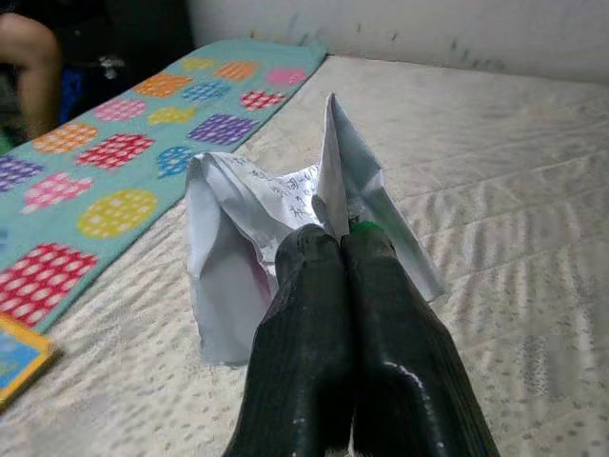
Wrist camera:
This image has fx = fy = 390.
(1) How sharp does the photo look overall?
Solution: Somewhat soft and grainy
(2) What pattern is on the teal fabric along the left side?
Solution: It has rows of colorful rounded and blocky patches, many of them dotted or checked.
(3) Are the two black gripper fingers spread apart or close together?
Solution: The two black fingers are close together.
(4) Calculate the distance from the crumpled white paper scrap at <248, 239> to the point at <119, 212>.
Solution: 63.9cm
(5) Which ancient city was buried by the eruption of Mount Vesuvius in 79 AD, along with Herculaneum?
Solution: Pompeii
